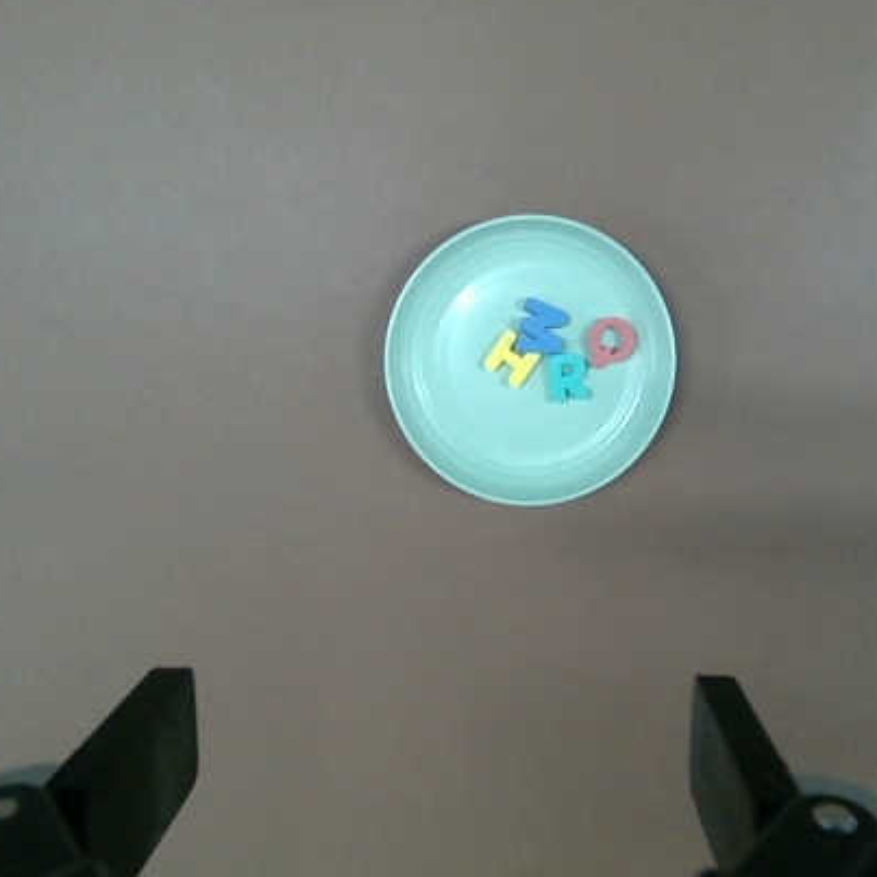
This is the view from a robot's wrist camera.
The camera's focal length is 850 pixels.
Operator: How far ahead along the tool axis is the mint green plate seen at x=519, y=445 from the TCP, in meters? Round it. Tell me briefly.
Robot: 0.44 m.
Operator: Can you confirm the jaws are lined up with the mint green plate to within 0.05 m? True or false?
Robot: true
